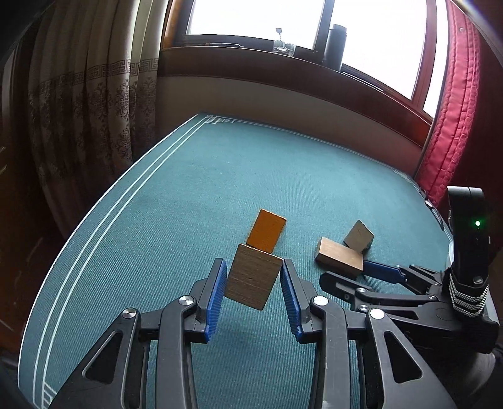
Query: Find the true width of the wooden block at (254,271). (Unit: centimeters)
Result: about 2.9 centimetres
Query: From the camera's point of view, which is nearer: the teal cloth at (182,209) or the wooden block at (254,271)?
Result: the wooden block
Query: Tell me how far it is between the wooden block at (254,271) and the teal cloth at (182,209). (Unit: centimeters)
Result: about 14.4 centimetres
